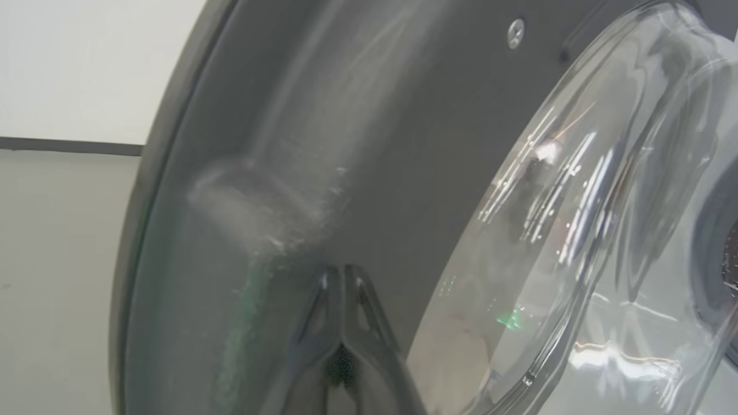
| farther one between the spot at pixel (x=35, y=26) and the spot at pixel (x=70, y=374) | spot at pixel (x=35, y=26) |
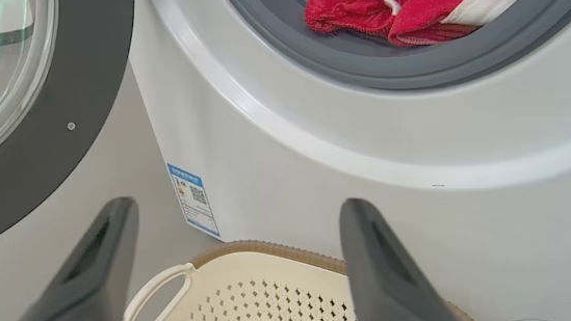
| farther one between the spot at pixel (x=203, y=319) and the spot at pixel (x=229, y=192) | spot at pixel (x=229, y=192) |
